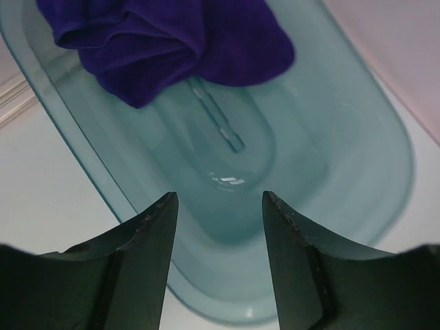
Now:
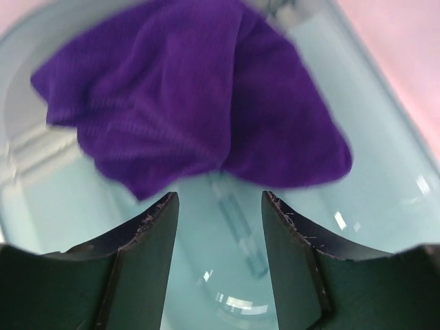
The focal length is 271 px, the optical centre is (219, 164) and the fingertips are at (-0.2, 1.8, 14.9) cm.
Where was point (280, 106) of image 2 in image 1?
[237, 14]
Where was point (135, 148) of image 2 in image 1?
[132, 55]
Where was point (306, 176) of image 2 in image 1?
[262, 72]
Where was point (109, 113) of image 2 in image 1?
[107, 24]
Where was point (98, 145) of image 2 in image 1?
[99, 58]
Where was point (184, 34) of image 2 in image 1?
out of view
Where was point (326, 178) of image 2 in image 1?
[276, 72]
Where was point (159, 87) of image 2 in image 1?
out of view
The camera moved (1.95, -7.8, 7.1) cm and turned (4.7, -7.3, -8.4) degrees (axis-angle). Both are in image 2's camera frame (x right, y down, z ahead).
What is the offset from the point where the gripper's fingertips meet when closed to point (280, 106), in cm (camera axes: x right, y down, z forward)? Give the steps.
In image 1: (237, 14)
Lens distortion: small
Corrected for the turn = (237, 14) rotated by (-4.7, 7.3, 8.4) degrees = (291, 46)
Shift in y = 46 - 106 = -60 px
Pixels from centre = 46 - 164 = -118 px
Depth = (focal length * move down - pixels from centre * move ahead) / shift = (271 * (-7.8) - (-118) * 7.1) / (-60) = (-2113.8 - (-837.8)) / (-60) = -1276 / (-60) = 21.3 cm
Right of the camera = (x - centre x) * depth / focal length = (280 - 219) * 21.3 / 271 = 4.8 cm
Down from the camera = (y - centre y) * depth / focal length = (106 - 164) * 21.3 / 271 = -4.6 cm
Offset = (right, down, depth) - fingertips = (4.8, -4.6, 21.3) - (-0.2, 1.8, 14.9) = (5.0, -6.4, 6.4) cm
Between the fingers? no
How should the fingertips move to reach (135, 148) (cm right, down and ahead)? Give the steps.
In image 1: (132, 55)
Lens distortion: small
Corrected for the turn = (132, 55) rotated by (-4.7, 7.3, 8.4) degrees = (185, 74)
Shift in y = 74 - 148 = -74 px
Pixels from centre = 74 - 164 = -90 px
Depth = (focal length * move down - pixels from centre * move ahead) / shift = (271 * (-7.8) - (-90) * 7.1) / (-74) = (-2113.8 - (-639)) / (-74) = -1474.8 / (-74) = 19.9 cm
Right of the camera = (x - centre x) * depth / focal length = (135 - 219) * 19.9 / 271 = -6.2 cm
Down from the camera = (y - centre y) * depth / focal length = (148 - 164) * 19.9 / 271 = -1.2 cm
Offset = (right, down, depth) - fingertips = (-6.2, -1.2, 19.9) - (-0.2, 1.8, 14.9) = (-6.0, -3.0, 5.0) cm
Between the fingers? no
